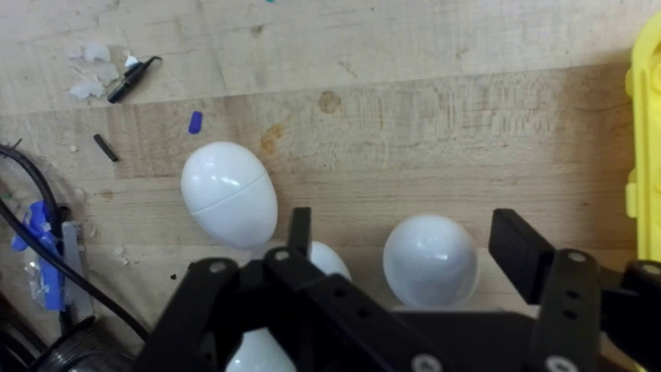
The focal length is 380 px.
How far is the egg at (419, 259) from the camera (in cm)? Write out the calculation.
True size ≈ 4.2 cm
Endpoints: (383, 261), (476, 258)
Size in the image = sqrt((476 - 383)^2 + (261 - 258)^2) = 93 px
Distance from the camera = focal length * true size / size in the image = 380 * 4.2 / 93 = 17.2 cm
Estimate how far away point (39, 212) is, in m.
0.254
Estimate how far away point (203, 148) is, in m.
0.199
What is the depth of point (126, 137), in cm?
23.9
